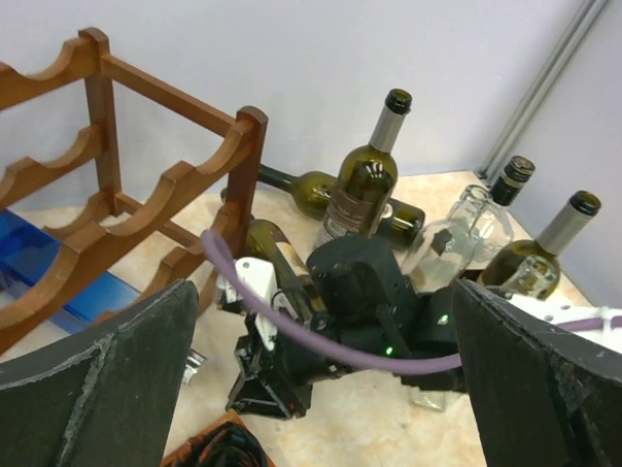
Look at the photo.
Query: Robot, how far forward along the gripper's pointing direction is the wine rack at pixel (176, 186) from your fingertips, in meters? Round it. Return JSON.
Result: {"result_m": 0.18}
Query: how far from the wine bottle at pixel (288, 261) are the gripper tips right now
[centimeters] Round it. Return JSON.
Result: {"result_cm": 43}
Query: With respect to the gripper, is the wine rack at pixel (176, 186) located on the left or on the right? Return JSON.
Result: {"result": "left"}
